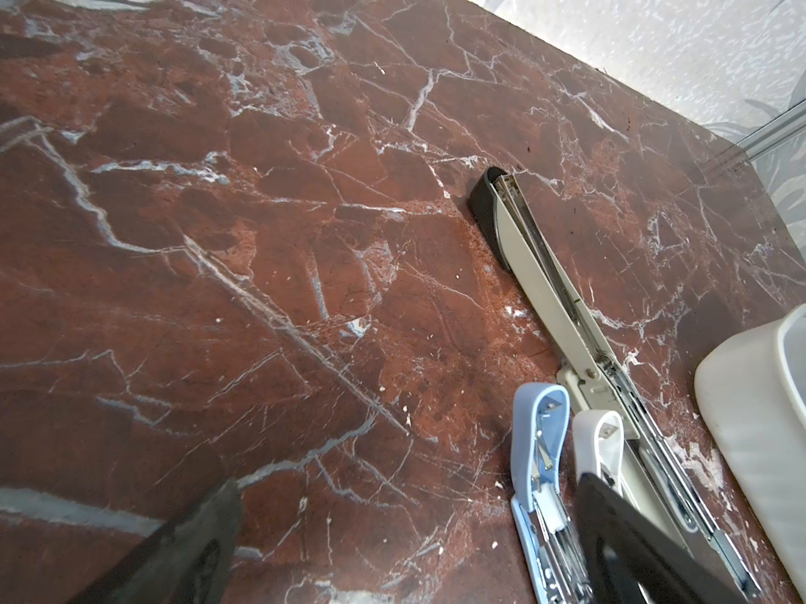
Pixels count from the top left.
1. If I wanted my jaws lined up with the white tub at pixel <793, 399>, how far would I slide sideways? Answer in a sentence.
Lining my fingers up with the white tub at pixel <793, 399> takes a sideways move of 9.9 inches to the right.
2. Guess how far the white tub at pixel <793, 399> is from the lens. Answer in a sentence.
Relative to the camera, the white tub at pixel <793, 399> sits at a depth of 8.6 inches.
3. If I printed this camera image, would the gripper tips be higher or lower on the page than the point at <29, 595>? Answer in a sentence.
The gripper tips are higher in the camera image.
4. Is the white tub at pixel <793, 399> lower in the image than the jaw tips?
No.
